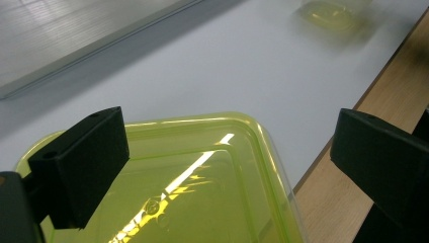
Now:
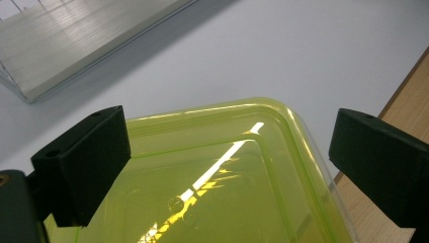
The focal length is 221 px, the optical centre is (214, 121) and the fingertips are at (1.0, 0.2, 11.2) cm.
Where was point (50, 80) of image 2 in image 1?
[24, 77]
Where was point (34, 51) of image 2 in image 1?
[7, 45]
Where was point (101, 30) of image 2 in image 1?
[83, 31]
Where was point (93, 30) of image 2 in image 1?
[74, 30]
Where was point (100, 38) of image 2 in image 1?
[81, 39]
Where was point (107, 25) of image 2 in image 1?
[89, 26]
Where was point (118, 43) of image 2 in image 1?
[100, 45]
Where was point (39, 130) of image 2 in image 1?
[10, 128]
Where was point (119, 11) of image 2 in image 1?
[104, 13]
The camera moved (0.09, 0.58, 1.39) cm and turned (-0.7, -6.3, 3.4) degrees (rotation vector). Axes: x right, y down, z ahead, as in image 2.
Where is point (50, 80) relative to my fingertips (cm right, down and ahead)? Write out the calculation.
In image 1: (24, 77)
Lens distortion: small, but the point shifts too little to triangulate reliably
Estimated depth ~ 21.3 cm
Right of the camera ~ -16.1 cm
Down from the camera ~ -4.0 cm
From the fingertips = (right, down, depth) - fingertips = (-16.1, -4.0, 21.3) - (1.0, 0.2, 11.2) = (-17.1, -4.2, 10.1) cm
Would the fingertips close on that exact spot? no
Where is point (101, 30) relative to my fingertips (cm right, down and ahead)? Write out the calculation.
In image 1: (83, 31)
Lens distortion: small
Without the rotation = (83, 31) rotated by (0.7, 6.3, -3.4) degrees = (109, 40)
Disparity in y = 40 - 30 = 10 px
Pixels from centre = 40 - 121 = -81 px
Depth = (focal length * move down - pixels from centre * move ahead) / disparity = (221 * 0.58 - (-81) * 1.39) / 10 = (128.18 - (-112.59)) / 10 = 240.77 / 10 = 24.1 cm
Right of the camera ~ -12.5 cm
Down from the camera ~ -10.0 cm
From the fingertips = (right, down, depth) - fingertips = (-12.5, -10.0, 24.1) - (1.0, 0.2, 11.2) = (-13.5, -10.2, 12.9) cm
Would the fingertips close on that exact spot? no
